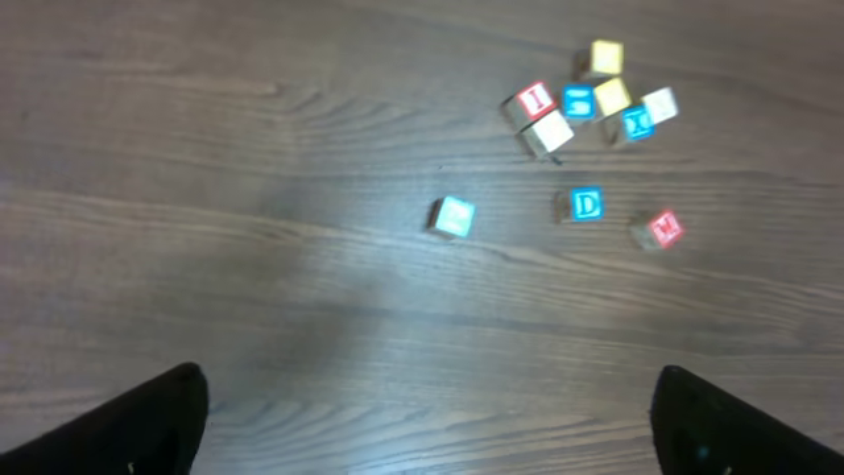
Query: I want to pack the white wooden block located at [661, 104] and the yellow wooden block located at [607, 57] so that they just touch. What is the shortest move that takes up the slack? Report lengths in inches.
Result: 1.3 in
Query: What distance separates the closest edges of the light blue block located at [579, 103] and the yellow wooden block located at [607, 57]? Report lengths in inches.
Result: 0.6 in
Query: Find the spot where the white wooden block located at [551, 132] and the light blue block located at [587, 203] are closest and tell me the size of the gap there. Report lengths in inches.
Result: 1.6 in
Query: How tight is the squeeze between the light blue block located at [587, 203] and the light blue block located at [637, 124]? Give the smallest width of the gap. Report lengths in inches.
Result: 2.4 in
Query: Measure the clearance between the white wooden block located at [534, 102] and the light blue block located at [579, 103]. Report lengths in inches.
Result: 0.3 in
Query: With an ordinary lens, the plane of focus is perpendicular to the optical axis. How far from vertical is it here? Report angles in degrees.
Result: 79 deg
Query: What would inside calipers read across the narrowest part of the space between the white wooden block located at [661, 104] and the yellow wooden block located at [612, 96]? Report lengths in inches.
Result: 0.5 in
